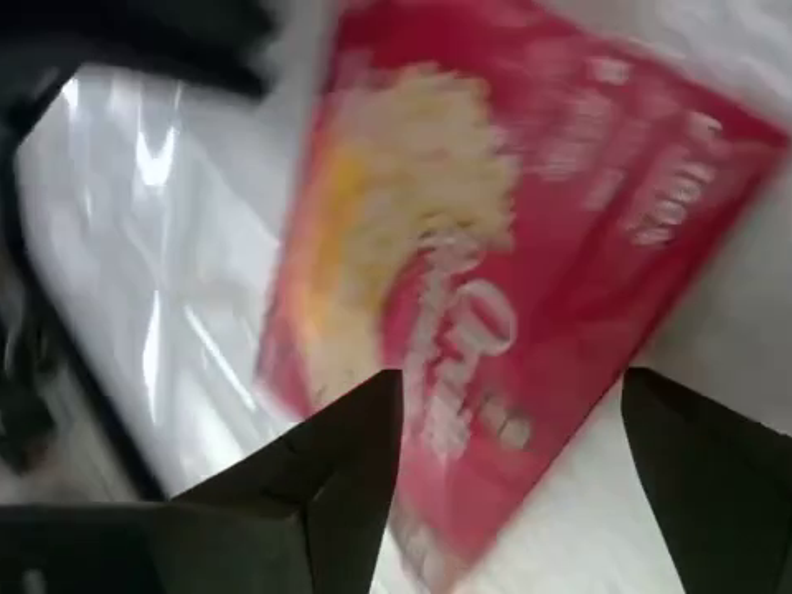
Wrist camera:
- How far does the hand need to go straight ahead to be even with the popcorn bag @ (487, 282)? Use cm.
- 1.5 cm
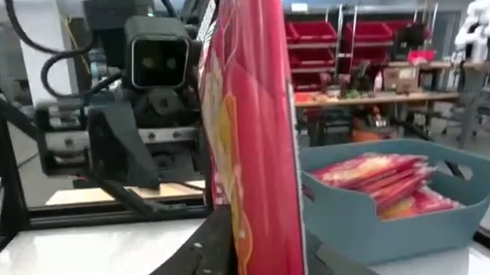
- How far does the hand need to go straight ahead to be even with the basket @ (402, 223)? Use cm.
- 24.2 cm
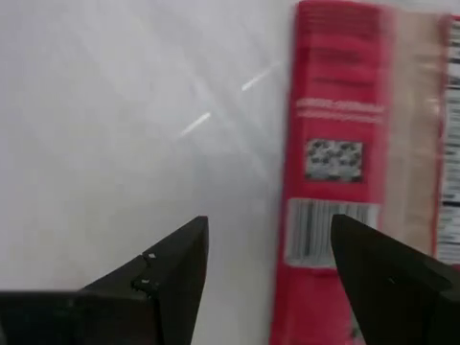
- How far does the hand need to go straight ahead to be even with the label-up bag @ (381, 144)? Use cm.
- 2.8 cm
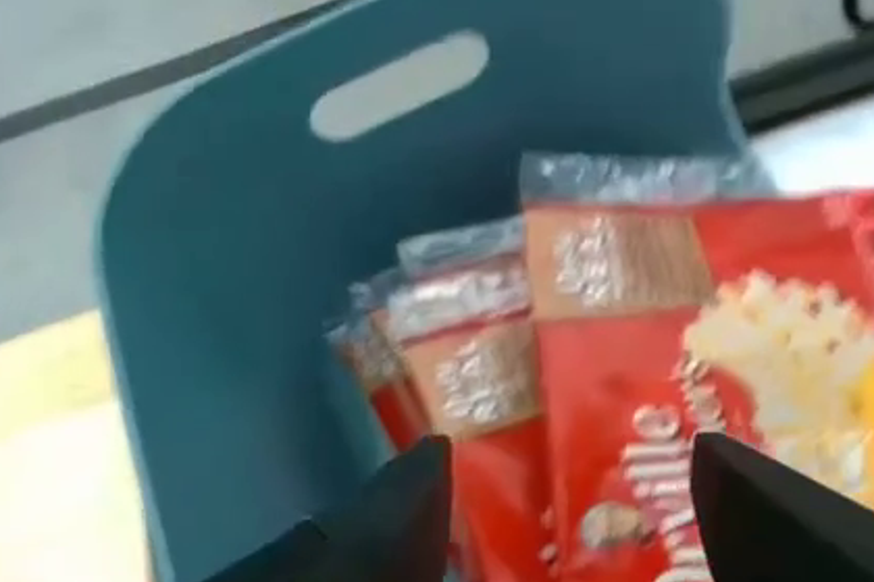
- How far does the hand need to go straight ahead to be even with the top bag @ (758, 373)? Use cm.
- 5.2 cm
